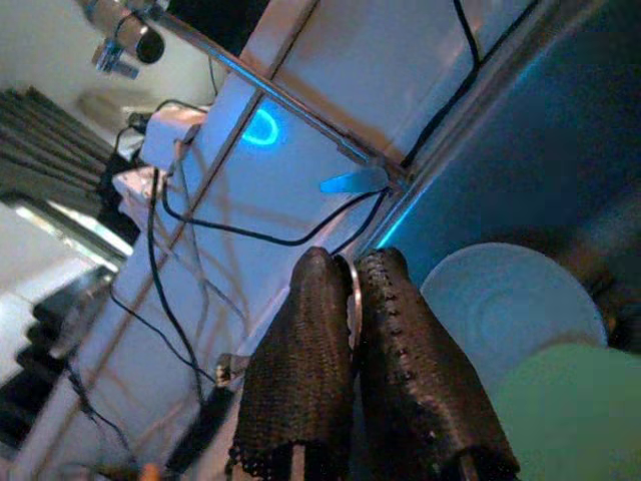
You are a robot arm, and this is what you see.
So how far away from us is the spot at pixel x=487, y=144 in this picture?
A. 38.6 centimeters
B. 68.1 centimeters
A
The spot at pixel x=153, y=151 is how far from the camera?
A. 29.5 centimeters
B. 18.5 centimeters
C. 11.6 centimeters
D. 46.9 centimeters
D
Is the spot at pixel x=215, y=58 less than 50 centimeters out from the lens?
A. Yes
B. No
A
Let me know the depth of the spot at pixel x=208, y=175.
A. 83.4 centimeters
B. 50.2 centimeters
B
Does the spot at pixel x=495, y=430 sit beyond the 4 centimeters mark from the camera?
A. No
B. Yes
B
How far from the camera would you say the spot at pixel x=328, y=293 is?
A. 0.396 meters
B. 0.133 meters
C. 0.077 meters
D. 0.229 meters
C
